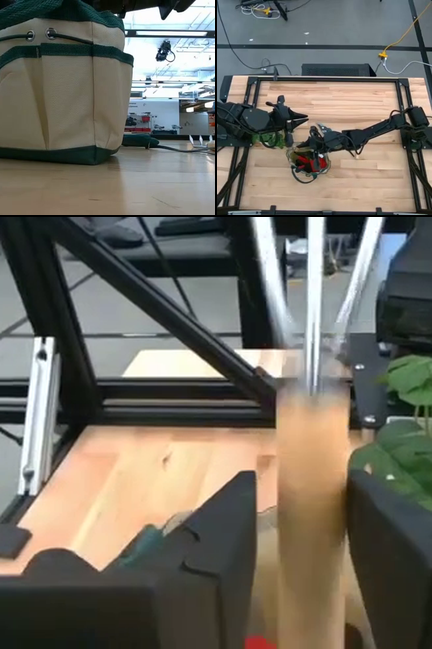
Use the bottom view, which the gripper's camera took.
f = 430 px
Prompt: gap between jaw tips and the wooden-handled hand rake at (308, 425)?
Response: Roughly 2.2 centimeters

